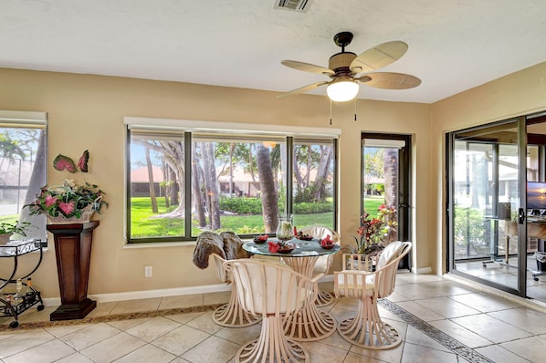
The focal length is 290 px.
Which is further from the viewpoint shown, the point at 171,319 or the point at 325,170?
the point at 325,170

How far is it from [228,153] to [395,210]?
274 centimetres

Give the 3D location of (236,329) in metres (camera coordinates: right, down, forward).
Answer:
(-0.34, 1.39, 2.67)

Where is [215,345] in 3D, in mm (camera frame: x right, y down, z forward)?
(-483, 1388, 2411)

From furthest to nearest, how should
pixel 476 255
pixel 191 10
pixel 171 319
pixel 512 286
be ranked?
pixel 476 255 > pixel 512 286 > pixel 171 319 > pixel 191 10

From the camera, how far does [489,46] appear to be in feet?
8.71

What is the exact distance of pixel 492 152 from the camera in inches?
149

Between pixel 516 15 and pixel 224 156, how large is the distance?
3.14 meters

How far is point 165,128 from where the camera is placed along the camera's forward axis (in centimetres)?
356

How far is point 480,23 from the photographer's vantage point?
228 centimetres

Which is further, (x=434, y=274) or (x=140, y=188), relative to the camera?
(x=434, y=274)

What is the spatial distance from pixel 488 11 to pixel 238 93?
102 inches

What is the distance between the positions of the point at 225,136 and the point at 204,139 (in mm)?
272

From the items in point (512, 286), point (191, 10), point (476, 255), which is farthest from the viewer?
point (476, 255)

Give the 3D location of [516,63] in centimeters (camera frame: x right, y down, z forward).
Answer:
(255, -124, 303)

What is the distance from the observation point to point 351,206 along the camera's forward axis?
4.14 metres

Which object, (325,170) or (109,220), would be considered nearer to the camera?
(109,220)

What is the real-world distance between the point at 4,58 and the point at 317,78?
10.7ft

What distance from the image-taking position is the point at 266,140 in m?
3.95

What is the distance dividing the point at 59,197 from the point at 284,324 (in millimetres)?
2569

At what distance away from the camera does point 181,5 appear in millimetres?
2074

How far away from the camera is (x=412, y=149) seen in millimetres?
4471

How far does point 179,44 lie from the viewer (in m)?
2.64
